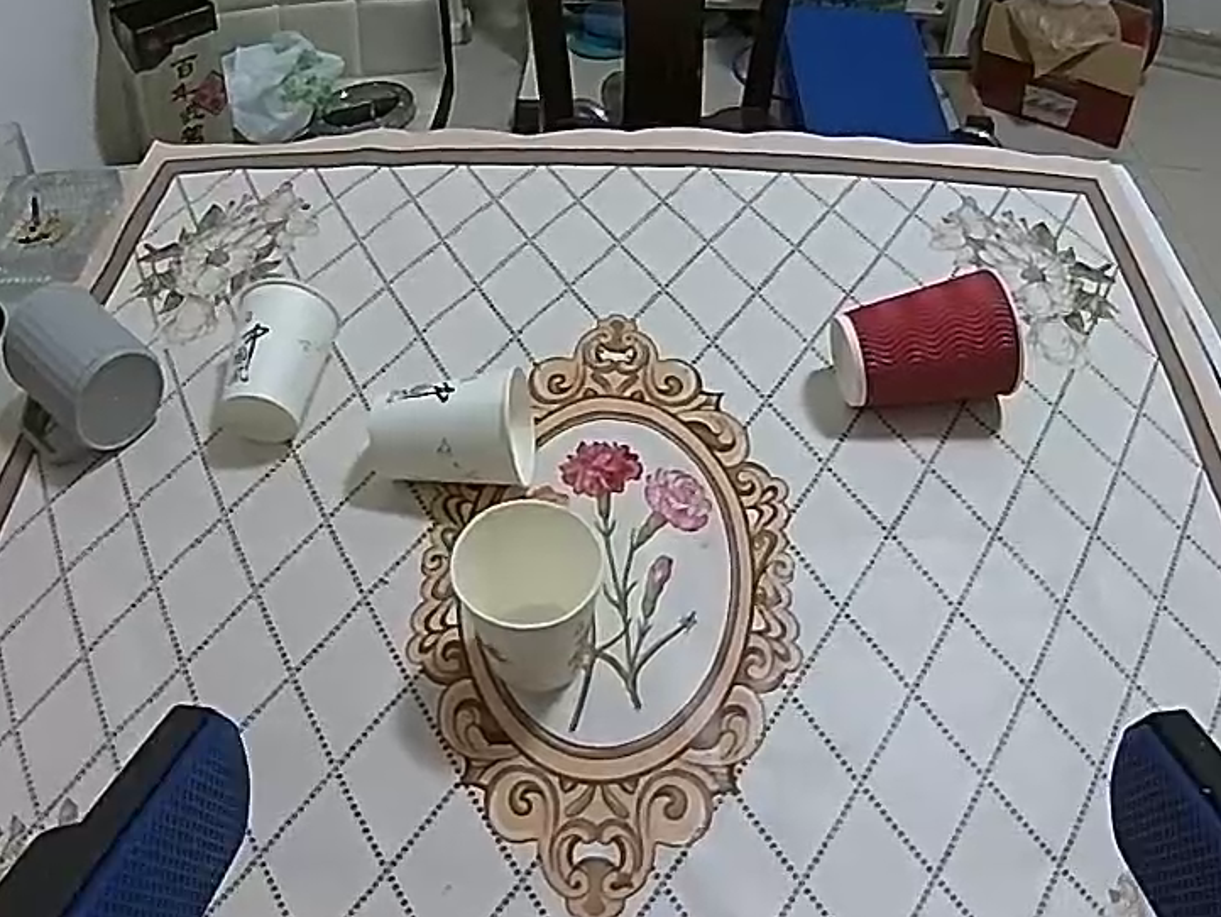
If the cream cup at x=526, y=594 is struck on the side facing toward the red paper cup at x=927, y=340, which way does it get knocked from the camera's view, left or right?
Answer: left
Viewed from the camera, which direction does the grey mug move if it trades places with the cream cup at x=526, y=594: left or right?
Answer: right
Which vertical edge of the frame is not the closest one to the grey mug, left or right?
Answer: right
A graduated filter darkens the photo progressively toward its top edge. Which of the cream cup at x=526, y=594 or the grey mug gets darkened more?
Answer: the grey mug
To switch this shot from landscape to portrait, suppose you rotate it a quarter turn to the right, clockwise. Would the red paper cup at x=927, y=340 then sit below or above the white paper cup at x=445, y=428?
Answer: below
